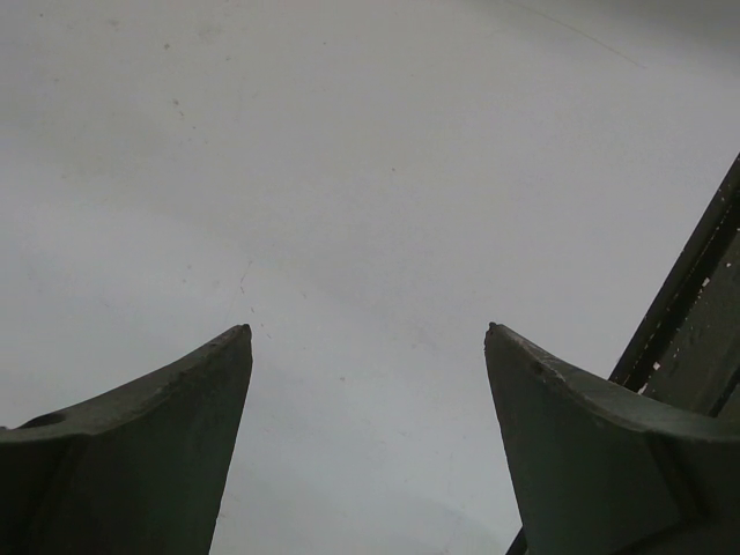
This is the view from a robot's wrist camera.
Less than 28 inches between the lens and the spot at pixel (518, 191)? yes
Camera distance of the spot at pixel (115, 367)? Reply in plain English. Roughly 15.8 inches from the viewpoint.
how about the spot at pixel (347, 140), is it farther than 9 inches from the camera yes
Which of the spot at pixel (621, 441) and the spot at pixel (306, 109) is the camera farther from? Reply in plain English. The spot at pixel (306, 109).
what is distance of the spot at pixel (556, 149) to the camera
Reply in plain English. Roughly 14.1 inches from the viewpoint.
